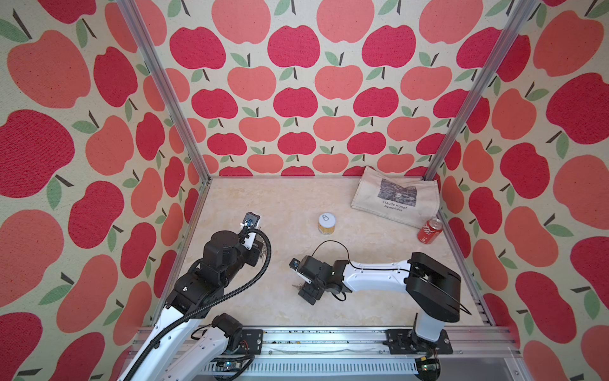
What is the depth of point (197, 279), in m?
0.475
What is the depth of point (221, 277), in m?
0.508
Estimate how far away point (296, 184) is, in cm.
121.3
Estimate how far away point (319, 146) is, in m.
1.151
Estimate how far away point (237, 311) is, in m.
0.827
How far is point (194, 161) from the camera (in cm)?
116.8
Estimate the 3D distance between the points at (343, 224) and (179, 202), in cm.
74.2
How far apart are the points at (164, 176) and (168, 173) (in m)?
0.021
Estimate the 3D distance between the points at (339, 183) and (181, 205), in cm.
76.9
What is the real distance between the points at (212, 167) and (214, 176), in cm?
6.0
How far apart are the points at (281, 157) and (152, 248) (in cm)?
68.2
